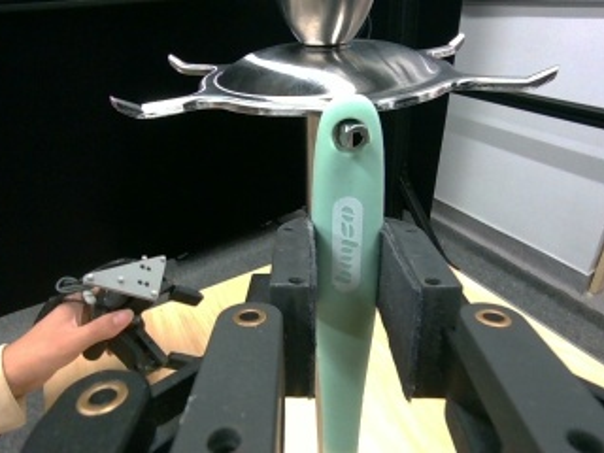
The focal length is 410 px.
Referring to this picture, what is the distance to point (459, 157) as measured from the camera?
5.706ft

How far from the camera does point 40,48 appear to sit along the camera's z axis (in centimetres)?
114.4

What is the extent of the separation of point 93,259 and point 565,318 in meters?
1.70

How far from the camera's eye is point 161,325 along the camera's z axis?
1.971ft

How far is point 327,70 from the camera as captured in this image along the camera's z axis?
11.9 centimetres

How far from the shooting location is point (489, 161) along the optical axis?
1617 millimetres

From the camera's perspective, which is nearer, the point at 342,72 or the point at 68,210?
the point at 342,72

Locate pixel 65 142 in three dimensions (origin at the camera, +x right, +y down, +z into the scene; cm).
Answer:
(-73.7, -26.2, 128.7)

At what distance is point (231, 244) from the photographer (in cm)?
192.1

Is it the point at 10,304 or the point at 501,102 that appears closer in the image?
the point at 501,102

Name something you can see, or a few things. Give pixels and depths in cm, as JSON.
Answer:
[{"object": "handle", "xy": [348, 284], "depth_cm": 10.5}]

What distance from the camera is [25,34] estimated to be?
3.653ft

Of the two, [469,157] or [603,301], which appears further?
[469,157]

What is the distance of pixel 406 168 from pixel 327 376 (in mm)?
1560

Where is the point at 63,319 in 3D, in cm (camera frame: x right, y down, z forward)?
(-24.8, 9.7, 42.9)

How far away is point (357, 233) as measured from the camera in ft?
0.32

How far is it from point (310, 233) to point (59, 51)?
53.84 inches

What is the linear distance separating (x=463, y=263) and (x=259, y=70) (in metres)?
1.72
